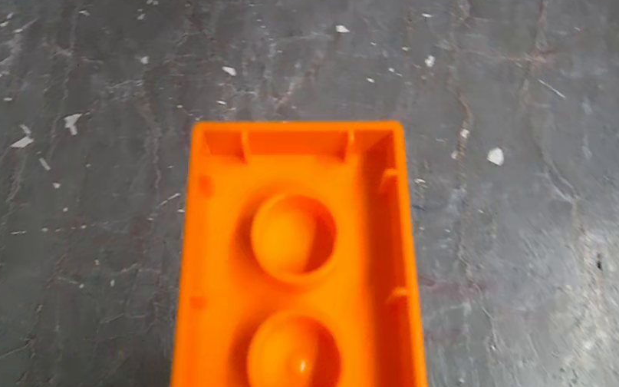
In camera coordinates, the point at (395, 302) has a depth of 2.8 in.
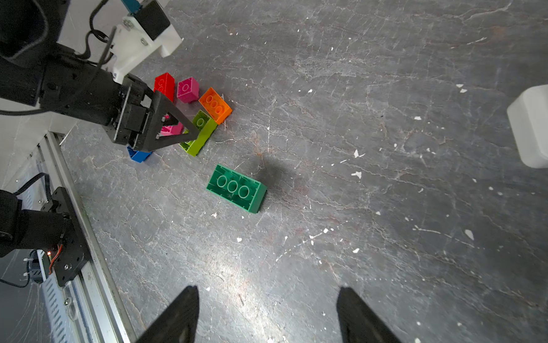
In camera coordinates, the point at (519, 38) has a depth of 9.2 in.
